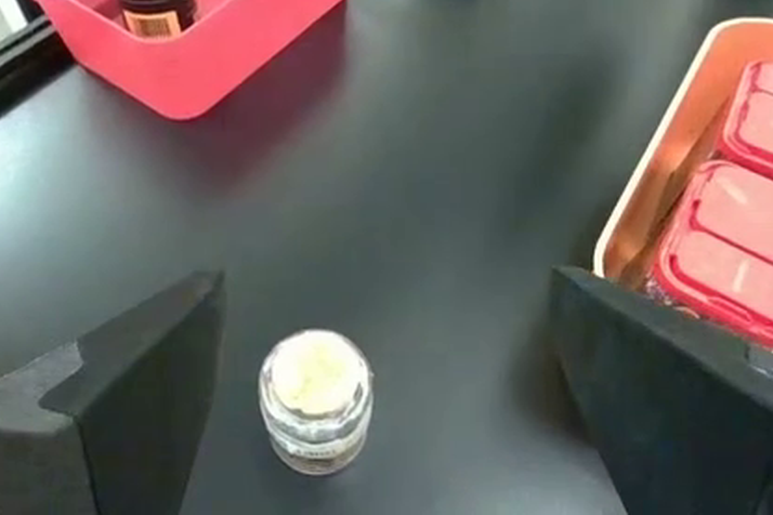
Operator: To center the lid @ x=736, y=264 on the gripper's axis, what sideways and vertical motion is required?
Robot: right by 124 millimeters, then down by 38 millimeters
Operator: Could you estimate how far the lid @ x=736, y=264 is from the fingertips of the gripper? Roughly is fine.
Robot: 155 millimeters
